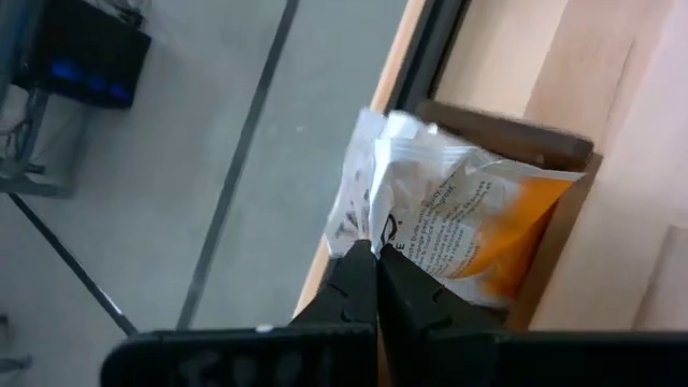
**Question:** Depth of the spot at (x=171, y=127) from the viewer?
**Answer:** 180.9 centimeters.

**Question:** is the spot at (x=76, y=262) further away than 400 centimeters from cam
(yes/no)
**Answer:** No.

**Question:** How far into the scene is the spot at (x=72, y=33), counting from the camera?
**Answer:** 174.5 centimeters.

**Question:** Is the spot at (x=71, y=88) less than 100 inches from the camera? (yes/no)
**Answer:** Yes.

